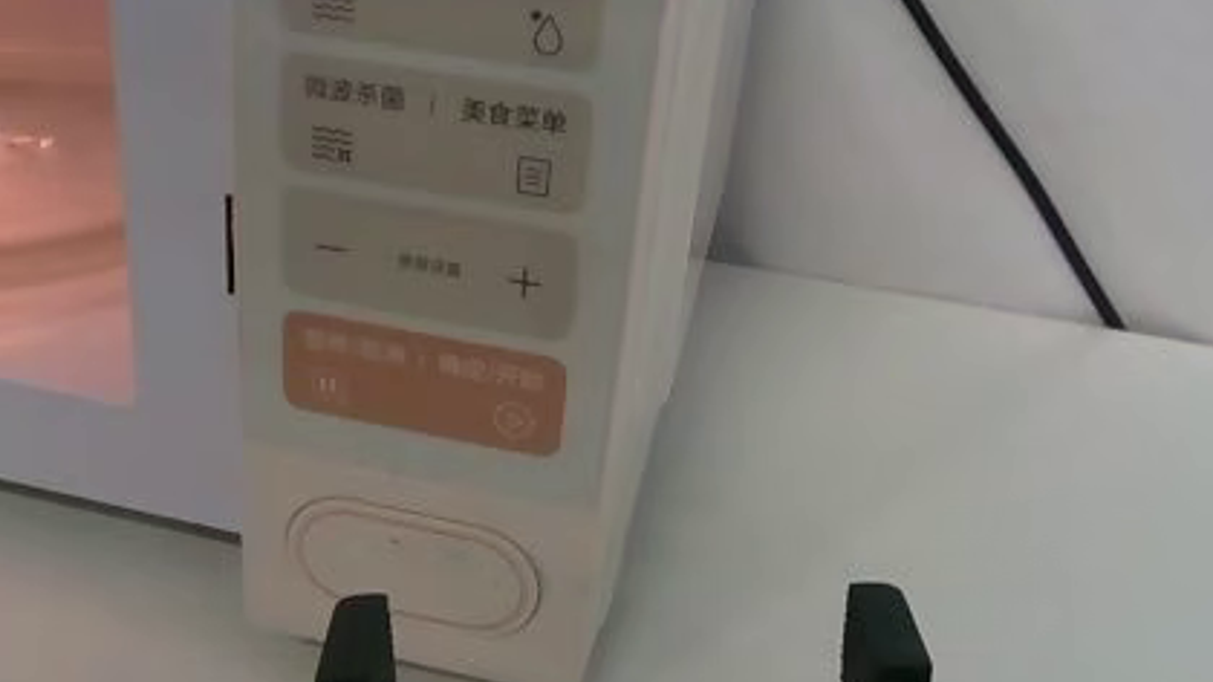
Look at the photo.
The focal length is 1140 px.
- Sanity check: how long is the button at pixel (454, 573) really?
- about 56 millimetres
